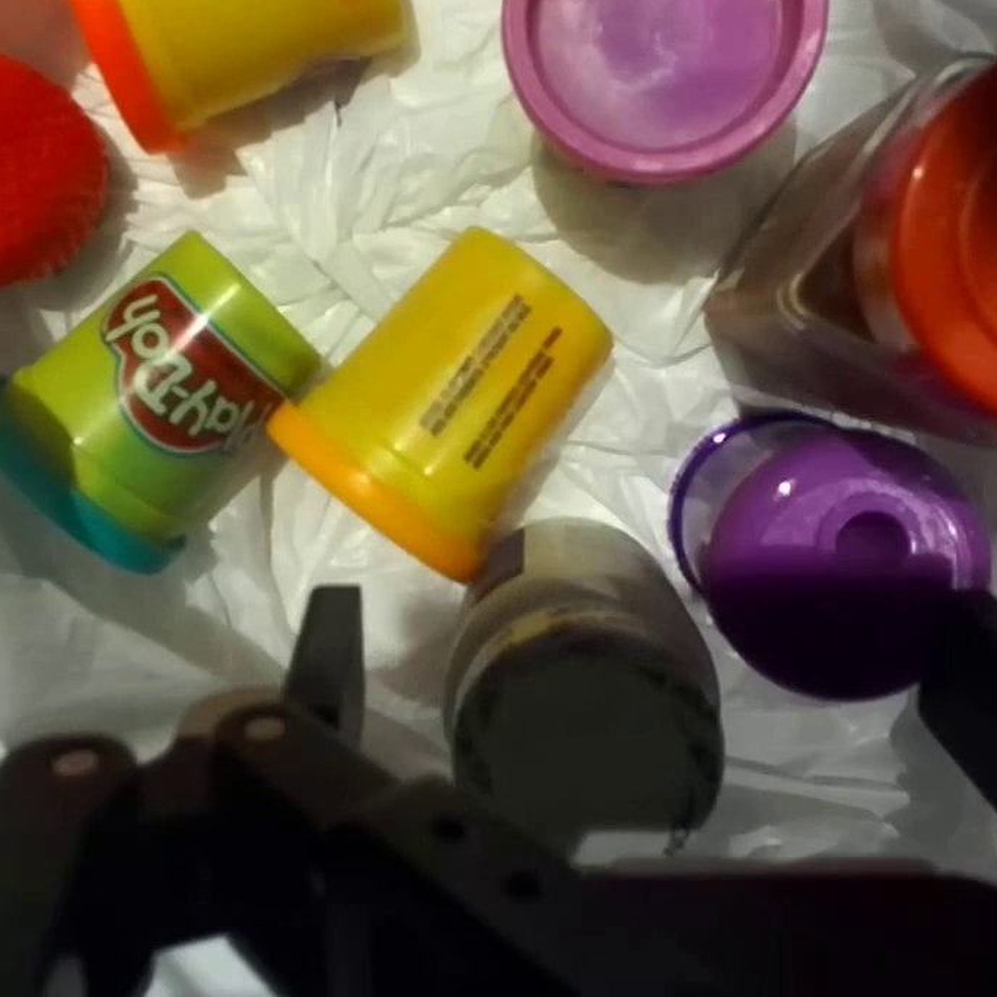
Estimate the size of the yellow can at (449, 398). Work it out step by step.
True span ≈ 5.6 cm
Opposite edges: (359, 513), (548, 273)
Apparent span = √((548 − 359)² + (513 − 273)²) = 305 px
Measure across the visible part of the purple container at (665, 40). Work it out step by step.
True span ≈ 4.8 cm
Opposite edges: (507, 65), (816, 65)
Apparent span = 816 − 507 = 309 px
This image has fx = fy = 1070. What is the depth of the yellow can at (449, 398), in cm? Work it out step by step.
Depth = focal length × true span / apparent span = 1070 × 5.6 / 305 = 19.6 cm
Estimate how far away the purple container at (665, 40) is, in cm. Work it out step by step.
Depth = focal length × true span / apparent span = 1070 × 4.8 / 309 = 16.6 cm
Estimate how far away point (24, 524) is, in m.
0.186
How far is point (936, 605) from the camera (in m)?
0.171
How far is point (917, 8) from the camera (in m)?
0.201
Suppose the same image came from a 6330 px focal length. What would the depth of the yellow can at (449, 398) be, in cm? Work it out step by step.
Depth = focal length × true span / apparent span = 6330 × 5.6 / 305 = 116.2 cm
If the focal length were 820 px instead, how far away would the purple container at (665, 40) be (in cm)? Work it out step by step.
Depth = focal length × true span / apparent span = 820 × 4.8 / 309 = 12.7 cm
